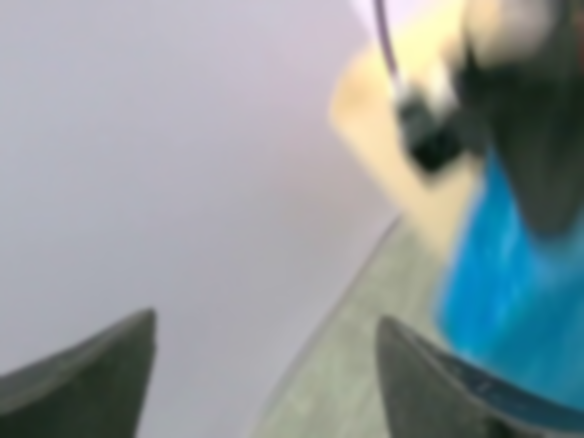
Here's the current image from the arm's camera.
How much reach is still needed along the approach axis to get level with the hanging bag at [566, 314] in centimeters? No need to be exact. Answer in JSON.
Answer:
{"value_cm": 2}
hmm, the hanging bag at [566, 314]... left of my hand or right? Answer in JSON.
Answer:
{"value": "right"}
